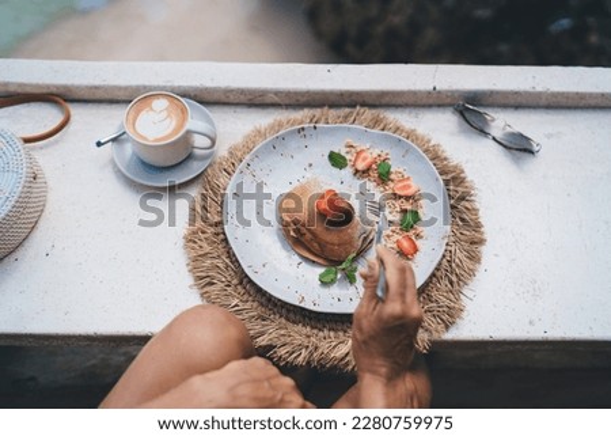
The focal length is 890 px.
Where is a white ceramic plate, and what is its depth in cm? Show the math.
Position in the image: (298, 169)
Endpoints: (227, 231), (441, 182)
Apparent size = √((441 - 227)² + (231 - 182)²) = 220 px
True size ≈ 28.3 cm
Distance = focal length × true size / apparent size = 890 × 28.3 / 220 = 114.5 cm
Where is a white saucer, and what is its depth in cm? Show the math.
Position in the image: (163, 173)
Endpoints: (121, 171), (215, 147)
Apparent size = √((215 - 121)² + (171 - 147)²) = 97 px
True size ≈ 12.7 cm
Distance = focal length × true size / apparent size = 890 × 12.7 / 97 = 116.5 cm
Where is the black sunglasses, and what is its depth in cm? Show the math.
Position in the image: (497, 129)
Endpoints: (454, 106), (538, 151)
Apparent size = √((538 - 454)² + (151 - 106)²) = 95 px
True size ≈ 13.1 cm
Distance = focal length × true size / apparent size = 890 × 13.1 / 95 = 122.7 cm
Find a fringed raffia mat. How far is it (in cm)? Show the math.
Position in the image: (299, 322)
Endpoints: (190, 270), (484, 238)
Apparent size = √((484 - 190)² + (270 - 238)²) = 296 px
True size ≈ 37.1 cm
Distance = focal length × true size / apparent size = 890 × 37.1 / 296 = 111.6 cm
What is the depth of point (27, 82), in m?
1.216
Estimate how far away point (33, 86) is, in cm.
121.8
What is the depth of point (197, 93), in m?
1.222
